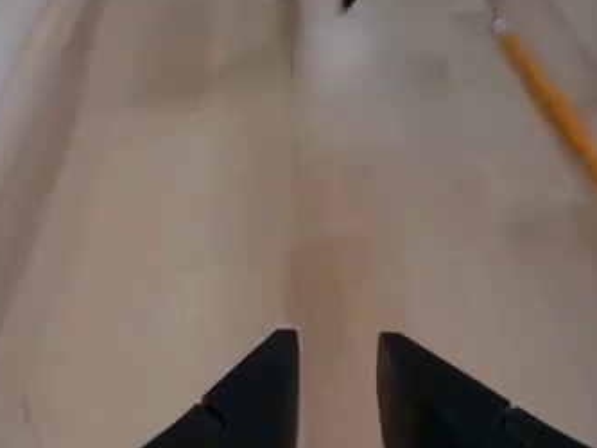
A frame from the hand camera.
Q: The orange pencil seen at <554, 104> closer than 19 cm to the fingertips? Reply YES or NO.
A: NO
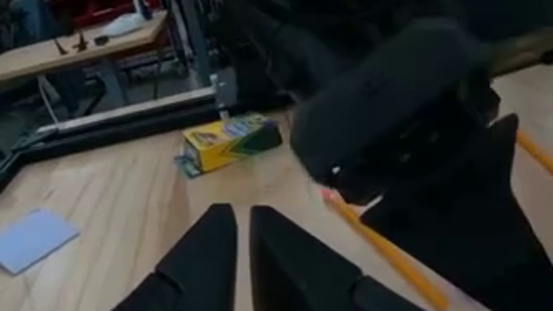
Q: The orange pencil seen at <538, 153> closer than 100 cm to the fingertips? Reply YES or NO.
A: YES
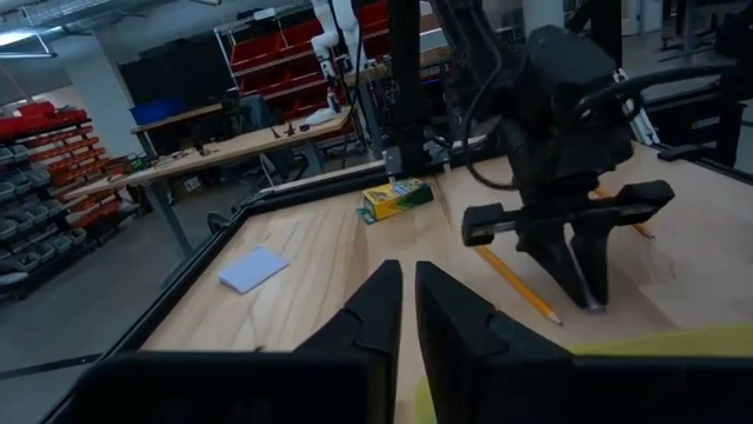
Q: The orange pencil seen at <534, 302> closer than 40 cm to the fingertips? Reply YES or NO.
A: YES
